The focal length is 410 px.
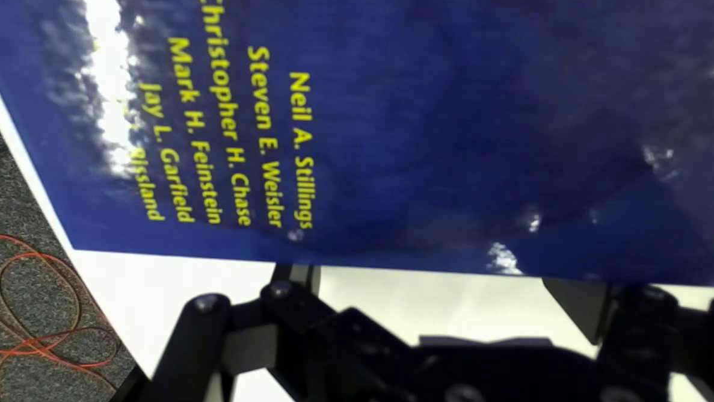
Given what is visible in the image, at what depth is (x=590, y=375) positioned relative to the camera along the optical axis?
7.7cm

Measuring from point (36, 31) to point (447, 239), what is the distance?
0.365 ft

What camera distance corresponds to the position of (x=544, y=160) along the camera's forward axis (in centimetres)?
10.0

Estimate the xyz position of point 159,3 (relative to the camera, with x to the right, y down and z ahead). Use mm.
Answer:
(-42, -42, 86)

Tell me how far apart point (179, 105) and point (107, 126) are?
21mm

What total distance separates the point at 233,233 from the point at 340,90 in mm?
53

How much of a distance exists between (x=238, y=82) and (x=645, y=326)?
10.6 centimetres

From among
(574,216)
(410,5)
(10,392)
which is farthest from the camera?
(10,392)

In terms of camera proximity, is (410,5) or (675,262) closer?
(410,5)

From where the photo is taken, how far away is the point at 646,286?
0.115 meters

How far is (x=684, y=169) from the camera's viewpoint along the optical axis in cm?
9.9

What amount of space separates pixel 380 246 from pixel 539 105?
5.4 centimetres

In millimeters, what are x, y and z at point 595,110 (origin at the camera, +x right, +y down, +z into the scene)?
(54, -20, 93)

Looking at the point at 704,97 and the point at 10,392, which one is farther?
the point at 10,392

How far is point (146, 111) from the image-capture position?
10.0 cm

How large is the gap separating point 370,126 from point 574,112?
46mm

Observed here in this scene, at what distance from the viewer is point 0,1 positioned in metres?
0.088

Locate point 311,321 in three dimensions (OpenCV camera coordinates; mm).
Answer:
(-11, 29, 100)

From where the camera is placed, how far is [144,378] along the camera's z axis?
3.105ft

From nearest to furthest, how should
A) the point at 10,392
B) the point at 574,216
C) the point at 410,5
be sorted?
the point at 410,5 → the point at 574,216 → the point at 10,392

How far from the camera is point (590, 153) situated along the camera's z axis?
0.323ft

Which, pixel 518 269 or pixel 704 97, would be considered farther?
pixel 518 269

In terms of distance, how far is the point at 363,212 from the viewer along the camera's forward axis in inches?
4.37
